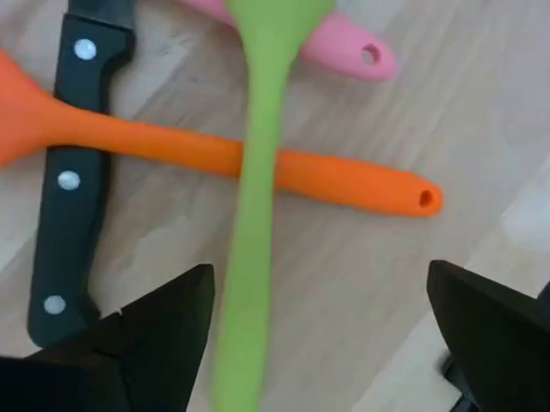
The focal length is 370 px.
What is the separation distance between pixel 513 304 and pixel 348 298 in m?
0.078

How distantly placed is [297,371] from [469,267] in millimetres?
85

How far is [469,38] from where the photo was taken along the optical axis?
0.144 metres

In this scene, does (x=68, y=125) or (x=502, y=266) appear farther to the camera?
(x=502, y=266)

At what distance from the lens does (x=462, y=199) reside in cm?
15.2

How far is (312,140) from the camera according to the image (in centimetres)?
13.7

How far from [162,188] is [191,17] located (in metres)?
0.058

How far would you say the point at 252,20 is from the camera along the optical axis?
0.347 ft

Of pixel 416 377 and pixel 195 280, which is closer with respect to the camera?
pixel 195 280

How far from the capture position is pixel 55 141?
4.15 inches

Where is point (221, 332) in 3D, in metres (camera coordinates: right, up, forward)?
(-0.018, -0.042, 0.122)

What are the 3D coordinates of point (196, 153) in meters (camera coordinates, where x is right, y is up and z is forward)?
(-0.024, 0.016, 0.114)

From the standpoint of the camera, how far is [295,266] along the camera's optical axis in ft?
0.464

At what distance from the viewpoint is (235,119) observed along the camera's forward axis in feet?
0.426

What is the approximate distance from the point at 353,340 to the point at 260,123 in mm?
96

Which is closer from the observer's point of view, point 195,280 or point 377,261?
point 195,280

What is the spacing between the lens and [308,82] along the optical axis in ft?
0.441

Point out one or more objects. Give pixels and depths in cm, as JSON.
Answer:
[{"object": "slim green spoon handle", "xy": [249, 263], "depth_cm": 11.7}, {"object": "long orange silicone spatula", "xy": [87, 136], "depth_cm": 10.7}, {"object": "black-handled riveted knife", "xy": [69, 195], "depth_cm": 11.3}, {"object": "pink spatula", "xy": [344, 47], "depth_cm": 11.6}]
